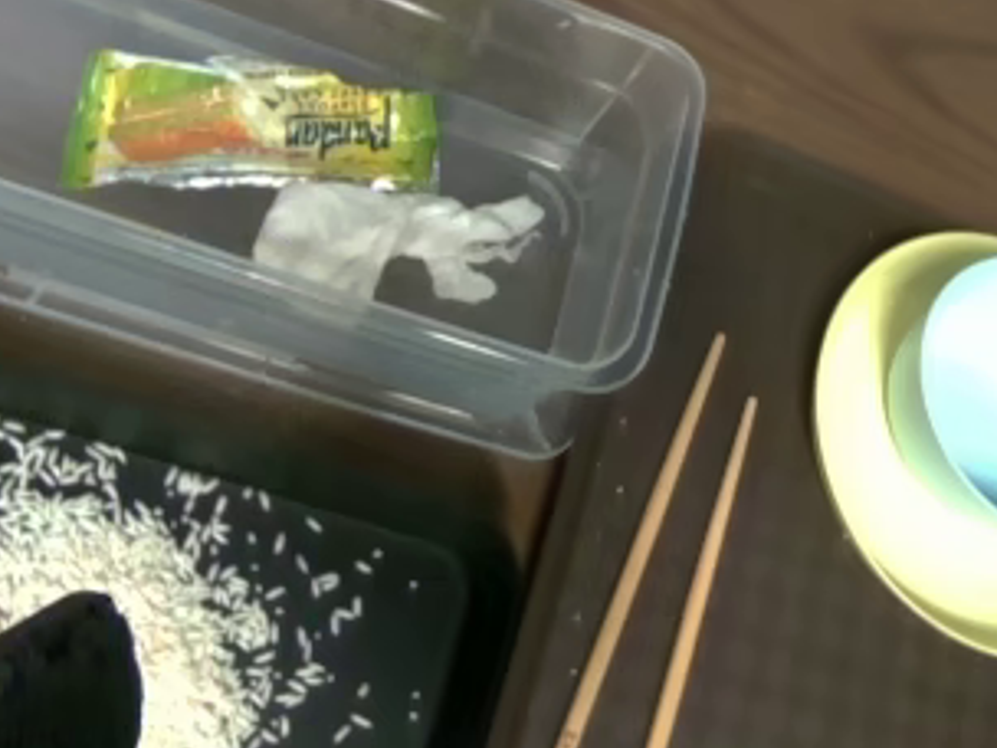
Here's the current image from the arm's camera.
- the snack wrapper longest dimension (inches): 5
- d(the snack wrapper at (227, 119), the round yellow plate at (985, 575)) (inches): 14
